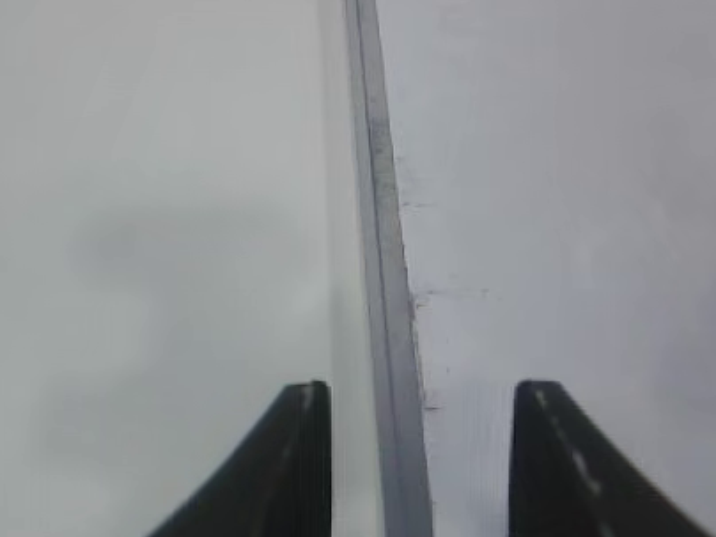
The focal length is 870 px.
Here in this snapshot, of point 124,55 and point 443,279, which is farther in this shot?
point 124,55

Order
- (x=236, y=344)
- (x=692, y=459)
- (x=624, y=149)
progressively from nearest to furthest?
(x=692, y=459)
(x=236, y=344)
(x=624, y=149)

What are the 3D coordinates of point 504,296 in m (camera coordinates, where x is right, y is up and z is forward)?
(0.063, -0.012, 0.373)

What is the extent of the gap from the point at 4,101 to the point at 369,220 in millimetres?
206

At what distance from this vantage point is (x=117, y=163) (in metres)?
0.430

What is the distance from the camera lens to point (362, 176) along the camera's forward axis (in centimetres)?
41.6

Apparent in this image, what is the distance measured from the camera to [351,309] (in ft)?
1.233

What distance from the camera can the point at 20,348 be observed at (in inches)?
14.68

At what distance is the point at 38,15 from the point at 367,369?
296 mm

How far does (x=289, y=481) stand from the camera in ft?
0.300

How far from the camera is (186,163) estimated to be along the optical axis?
42.8cm

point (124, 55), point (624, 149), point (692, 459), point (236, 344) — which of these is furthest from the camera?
point (124, 55)

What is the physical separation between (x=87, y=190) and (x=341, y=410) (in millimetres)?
169

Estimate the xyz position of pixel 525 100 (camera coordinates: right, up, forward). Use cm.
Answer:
(8.6, 8.7, 44.1)

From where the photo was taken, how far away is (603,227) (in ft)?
1.284

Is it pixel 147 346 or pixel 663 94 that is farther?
pixel 663 94

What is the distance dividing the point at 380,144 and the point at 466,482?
0.175 meters

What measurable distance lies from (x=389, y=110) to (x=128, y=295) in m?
0.157

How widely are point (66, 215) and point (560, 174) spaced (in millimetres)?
233

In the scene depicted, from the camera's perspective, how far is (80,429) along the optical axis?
1.150 ft

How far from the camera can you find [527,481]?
105 millimetres

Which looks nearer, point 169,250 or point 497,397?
point 497,397

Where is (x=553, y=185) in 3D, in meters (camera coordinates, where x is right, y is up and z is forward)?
(0.093, 0.039, 0.407)
